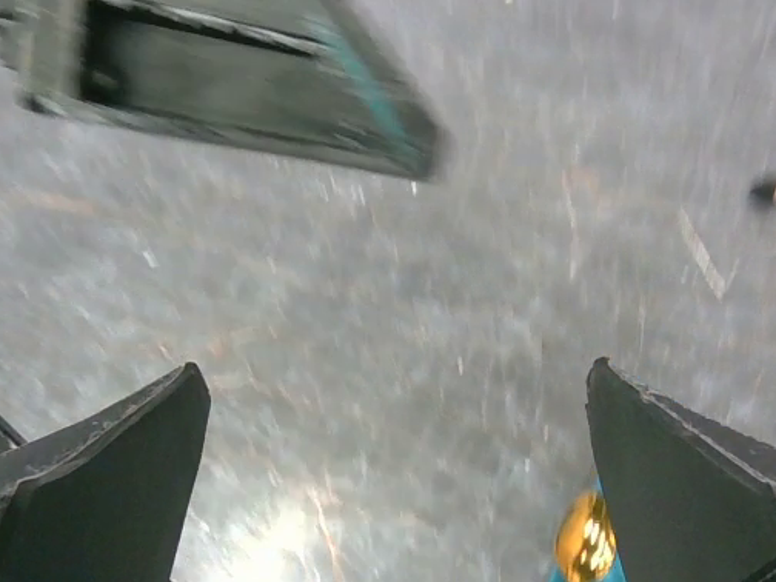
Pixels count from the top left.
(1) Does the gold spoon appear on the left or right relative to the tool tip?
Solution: Right
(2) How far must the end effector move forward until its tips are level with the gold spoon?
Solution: 5.5 cm
